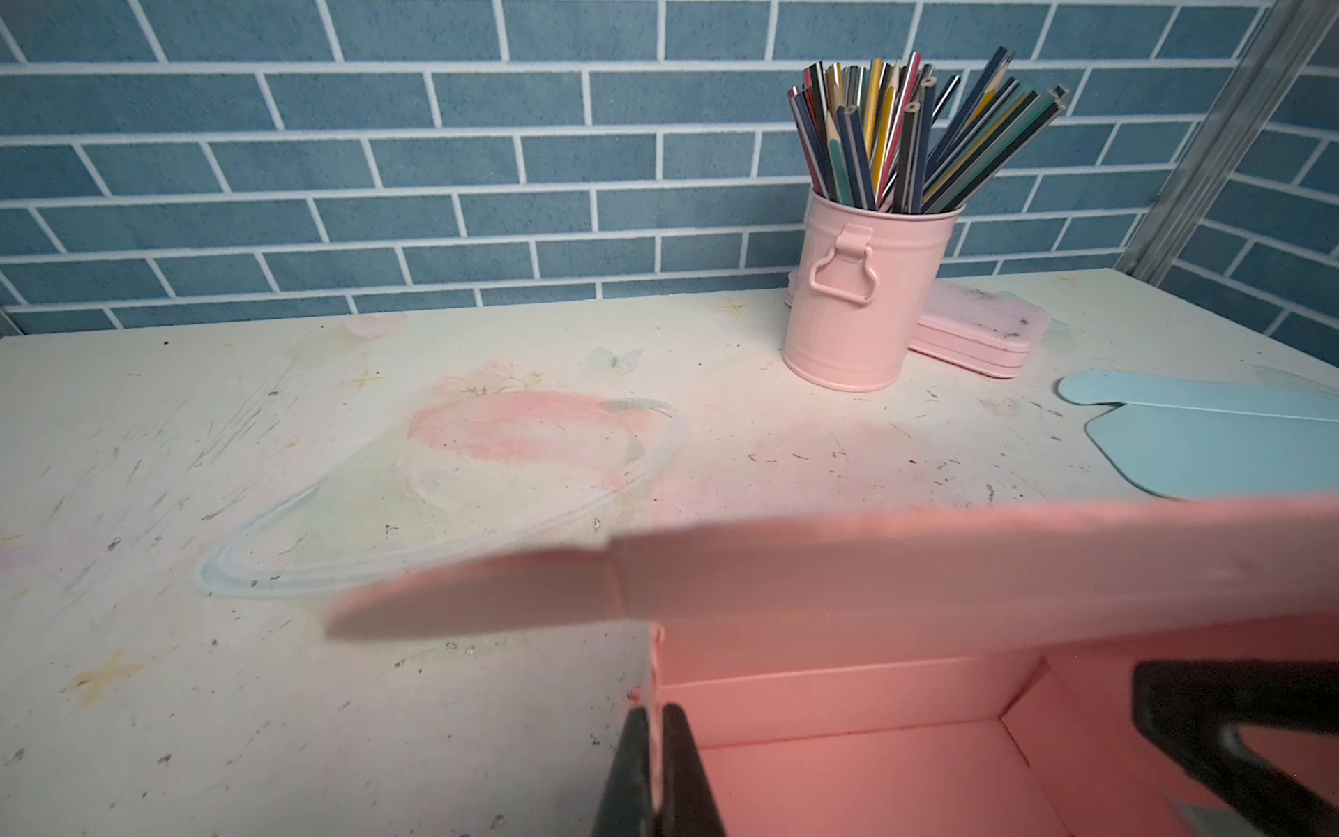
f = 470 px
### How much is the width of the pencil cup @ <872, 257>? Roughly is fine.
~9 centimetres.

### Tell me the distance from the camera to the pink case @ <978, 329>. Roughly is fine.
~37 centimetres.

